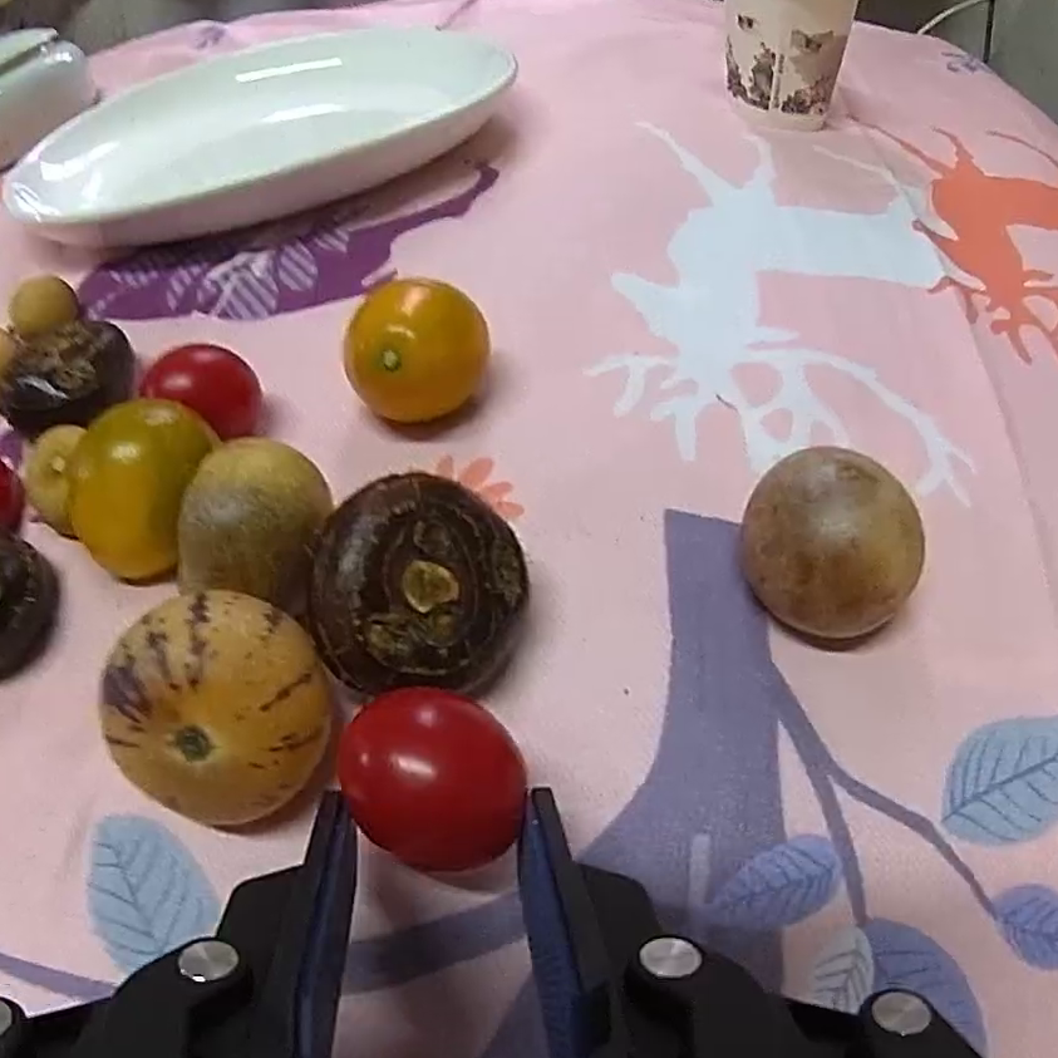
1. If the arm drove the camera straight at either of the paper cup or the red cherry tomato @ (434, 759) at the same speed, which would leave more time to stop before impact?
the paper cup
2. A lid slides in horizontally and hides the red cherry tomato @ (434, 759) only after hiding the brown round fruit @ (832, 541). From which side of the image does it enter: right or left?
right
3. Suppose a laser rangefinder on the camera measures both. Which reflection returns later, the paper cup or the red cherry tomato @ (434, 759)?
the paper cup
4. Hauling the striped melon over to the red cherry tomato @ (434, 759), which side of the striped melon is the trailing side, right or left?
left
5. Sweeping your gaze from the left side of the picture, which of the paper cup or the striped melon would you notice later?
the paper cup
6. To get the paper cup out of the picture by the shortest sideways route, do I slide it right or left?
right
